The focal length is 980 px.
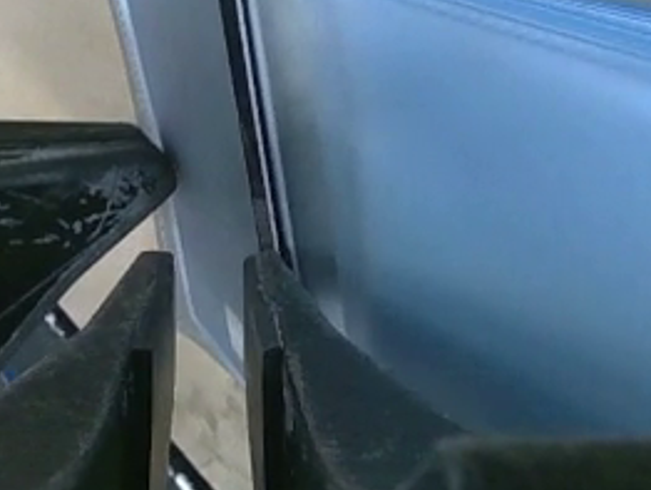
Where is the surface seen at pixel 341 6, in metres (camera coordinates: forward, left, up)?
(0.121, -0.002, 0.030)

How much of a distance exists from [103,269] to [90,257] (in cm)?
8.6

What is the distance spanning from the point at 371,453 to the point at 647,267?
1.30 inches

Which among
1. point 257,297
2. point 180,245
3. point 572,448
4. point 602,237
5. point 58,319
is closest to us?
point 572,448

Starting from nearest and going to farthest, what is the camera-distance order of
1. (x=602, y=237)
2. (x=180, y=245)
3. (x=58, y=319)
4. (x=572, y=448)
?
(x=572, y=448) → (x=602, y=237) → (x=180, y=245) → (x=58, y=319)

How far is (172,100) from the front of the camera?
0.173 meters

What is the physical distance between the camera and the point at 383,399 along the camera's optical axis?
0.091 m

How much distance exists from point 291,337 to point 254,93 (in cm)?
5.0

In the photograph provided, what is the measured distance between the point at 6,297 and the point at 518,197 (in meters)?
0.110

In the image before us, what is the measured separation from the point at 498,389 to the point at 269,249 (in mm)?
54

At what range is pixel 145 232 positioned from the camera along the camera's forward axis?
9.06 inches

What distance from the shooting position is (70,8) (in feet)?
0.724

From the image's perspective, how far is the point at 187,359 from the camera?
23.7 cm

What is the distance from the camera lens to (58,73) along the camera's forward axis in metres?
0.241

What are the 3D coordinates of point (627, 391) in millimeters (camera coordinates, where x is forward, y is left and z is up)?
(99, -29, -14)

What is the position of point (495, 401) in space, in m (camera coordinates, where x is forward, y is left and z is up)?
(0.117, -0.019, -0.018)

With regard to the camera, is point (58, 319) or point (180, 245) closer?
point (180, 245)

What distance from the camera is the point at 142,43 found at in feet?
0.578

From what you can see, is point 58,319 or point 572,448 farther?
point 58,319

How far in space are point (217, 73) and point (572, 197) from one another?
0.074 meters

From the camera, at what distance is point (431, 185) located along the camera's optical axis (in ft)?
0.376

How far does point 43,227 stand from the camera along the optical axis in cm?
17.4

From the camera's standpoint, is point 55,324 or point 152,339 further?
point 55,324
